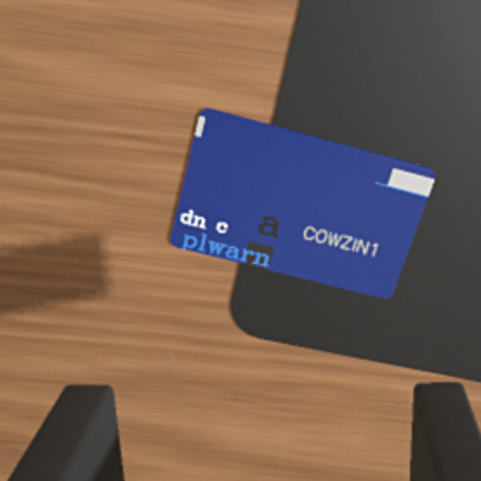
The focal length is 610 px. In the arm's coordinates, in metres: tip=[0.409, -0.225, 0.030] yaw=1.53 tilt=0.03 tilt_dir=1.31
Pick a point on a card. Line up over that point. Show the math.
Card: pixel (299, 204)
Going straight down, the gripper lands at: (280, 212)
Gap right in the picture: about 0.007 m
Gap up in the picture: about 0.003 m
Picture right, in the arm's axes = (cos(yaw), sin(yaw)) = (cos(1.53), sin(1.53)) = (0.041, 0.999)
Picture up, in the arm's axes = (-sin(yaw), cos(yaw)) = (-0.999, 0.041)
Move = gap right * picture right + gap up * picture up = 0.007 * (0.041, 0.999) + 0.003 * (-0.999, 0.041) = (-0.003, 0.007) m
Target = tip + move = (0.409, -0.225) + (-0.003, 0.007) = (0.406, -0.218) m
Distance to move = sqrt((-0.003)^2 + 0.007^2) = 0.008 m
Lined up before the move (within 0.02 m)? 0.008 < 0.02, so yes
